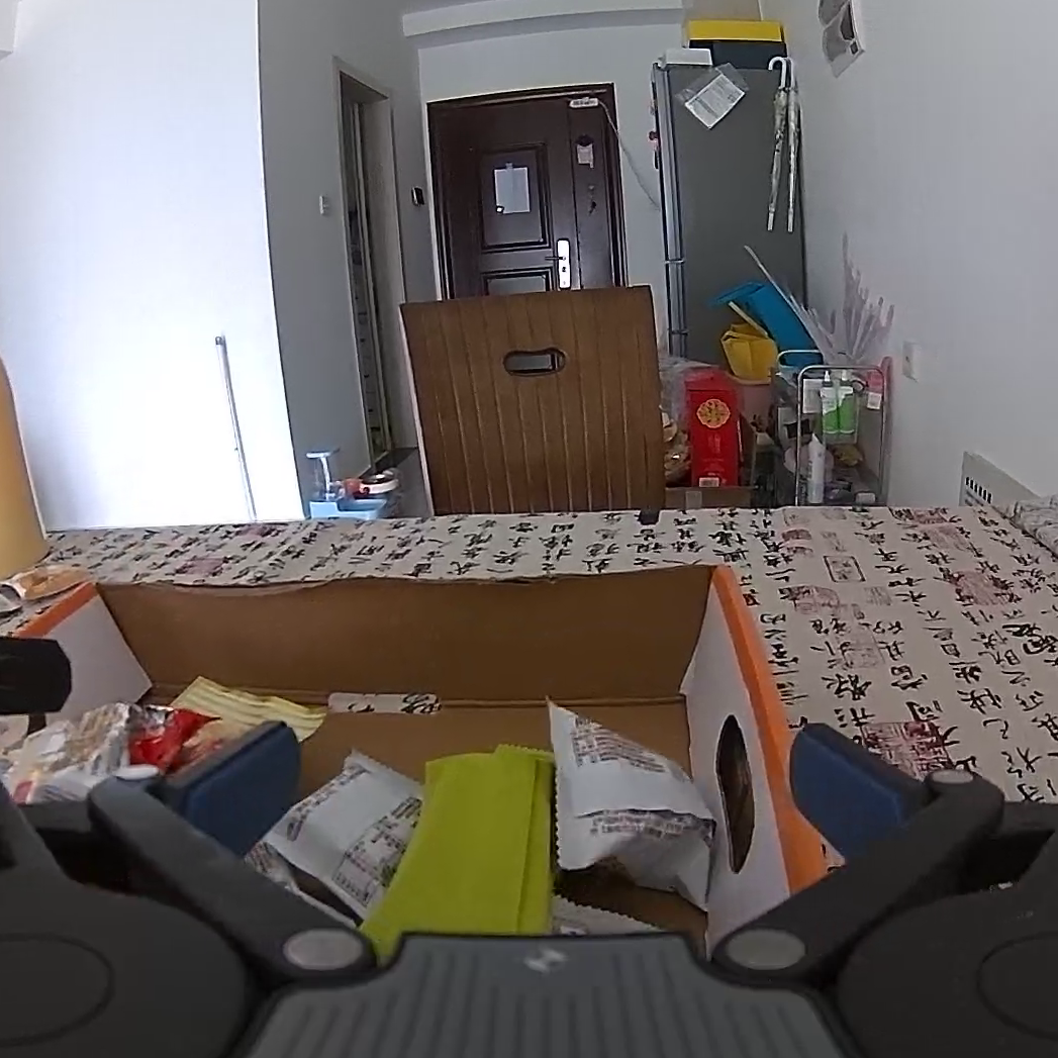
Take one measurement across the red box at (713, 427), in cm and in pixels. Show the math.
Real span: about 29.7 cm
Edges: (710, 369), (717, 486)
Span in pixels = sqrt((717 - 710)^2 + (486 - 369)^2) = 117 px
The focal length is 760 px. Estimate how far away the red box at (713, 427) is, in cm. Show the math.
Distance = focal length * real span / span in pixels = 760 * 29.7 / 117 = 192.9 cm
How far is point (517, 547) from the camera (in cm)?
55.8
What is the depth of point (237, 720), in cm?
29.2
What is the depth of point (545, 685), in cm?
34.8
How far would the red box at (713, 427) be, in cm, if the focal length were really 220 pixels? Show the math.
Distance = focal length * real span / span in pixels = 220 * 29.7 / 117 = 55.8 cm
